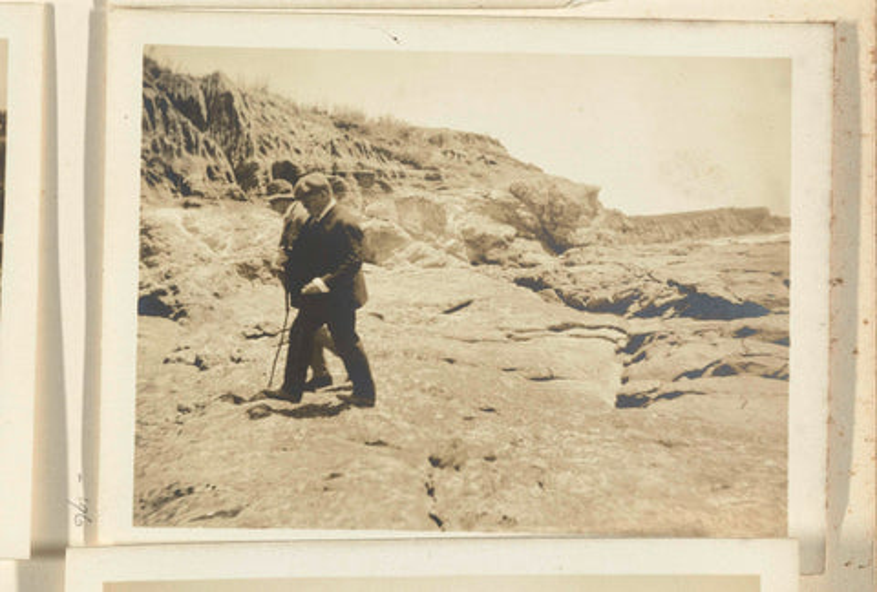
Can the hand, opened 1.8 in, get around the sepia photograph at 464,293? Write 1 for yes and 0 for no. Answer: 0
